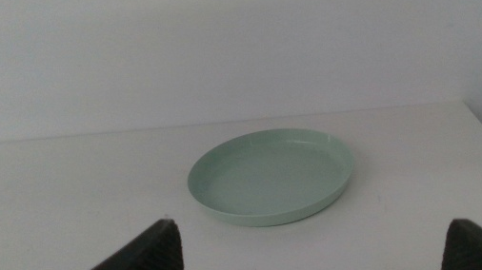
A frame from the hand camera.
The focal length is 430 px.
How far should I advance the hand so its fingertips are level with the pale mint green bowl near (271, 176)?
34.3 centimeters
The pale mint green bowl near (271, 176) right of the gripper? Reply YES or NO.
NO
